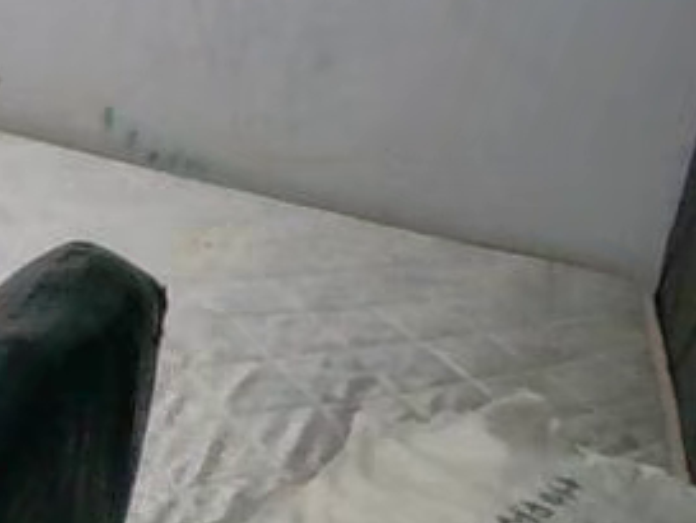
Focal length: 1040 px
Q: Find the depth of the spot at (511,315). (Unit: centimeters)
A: roughly 125 cm
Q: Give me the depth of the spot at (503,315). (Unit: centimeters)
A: roughly 125 cm
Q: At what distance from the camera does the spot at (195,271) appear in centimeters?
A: roughly 122 cm
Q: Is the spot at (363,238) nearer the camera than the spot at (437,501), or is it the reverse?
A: the spot at (437,501)
